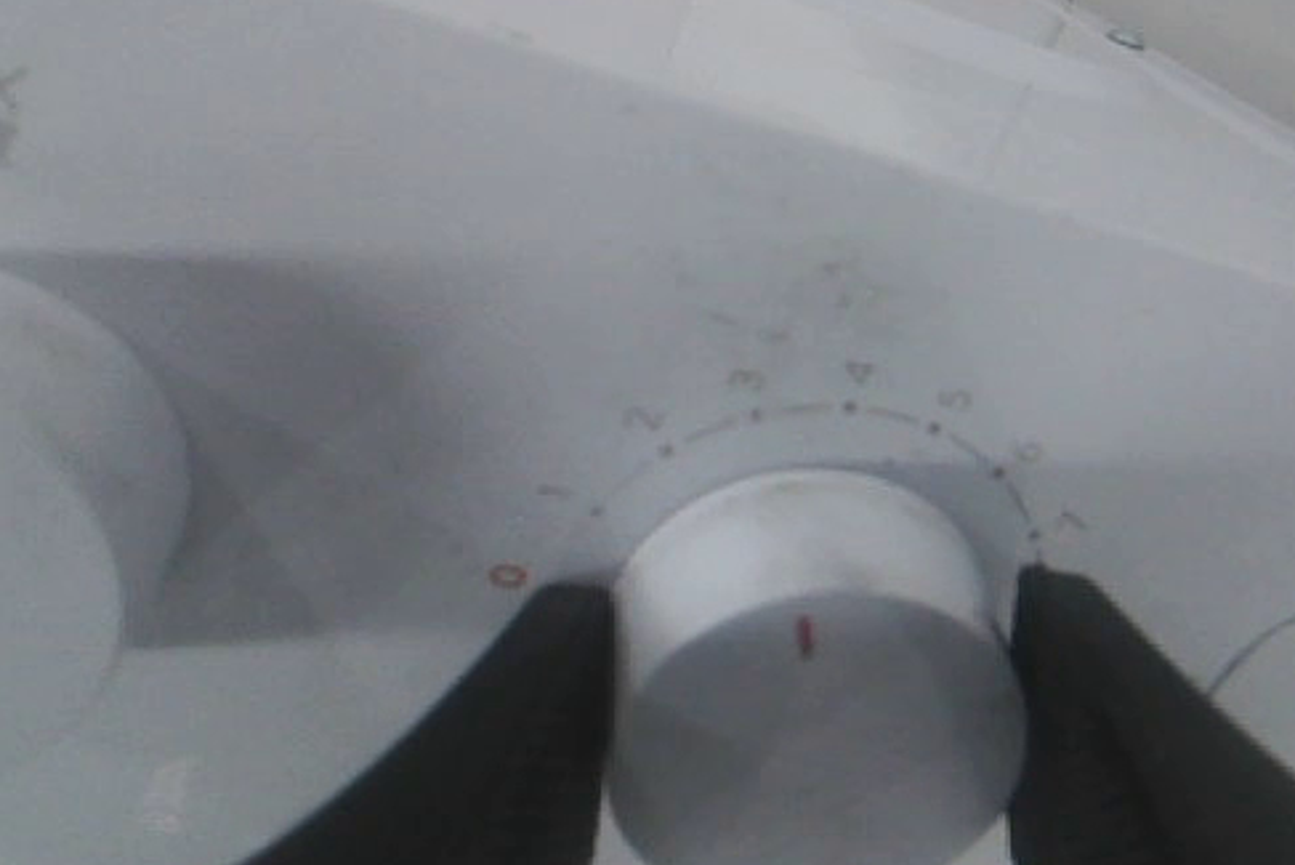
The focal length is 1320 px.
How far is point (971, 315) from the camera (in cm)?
11.7
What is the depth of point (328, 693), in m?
0.122
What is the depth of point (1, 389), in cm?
9.0
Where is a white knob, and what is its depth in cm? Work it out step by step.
Pixel: (19, 496)
Edge pixels: (71, 310), (71, 722)
Size in pixels = 722 - 310 = 412 px
True size ≈ 3.1 cm
Depth = focal length * true size / size in pixels = 1320 * 3.1 / 412 = 9.9 cm
